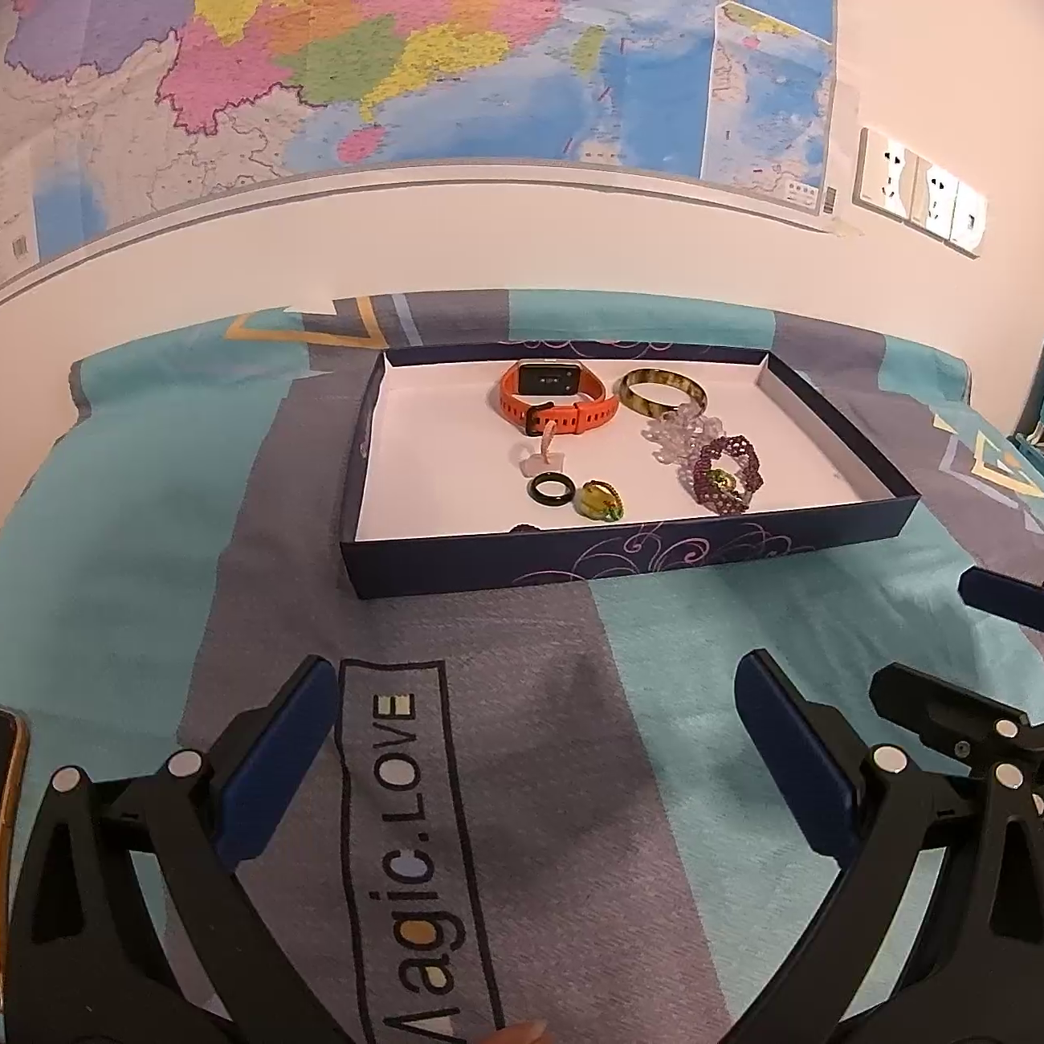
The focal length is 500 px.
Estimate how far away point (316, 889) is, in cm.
10.3
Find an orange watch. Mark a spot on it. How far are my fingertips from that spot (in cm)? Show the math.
Where the fingertips would meet: at (534, 646), depth ~ 13.1 cm
Orange watch: at (528, 378), depth ~ 31.0 cm
Forward = object depth - fingertip depth = 31.0 - 13.1 = 17.9 cm
Right of the fingertips ~ -0.4 cm
Down from the fingertips ~ -12.5 cm
Straight-line distance = sqrt(forward**2 + right**2 + down**2) = sqrt(17.9**2 + (-0.4)**2 + (-12.5)**2) = 21.8 cm
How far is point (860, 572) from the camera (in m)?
0.214
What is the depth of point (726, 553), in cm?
20.9
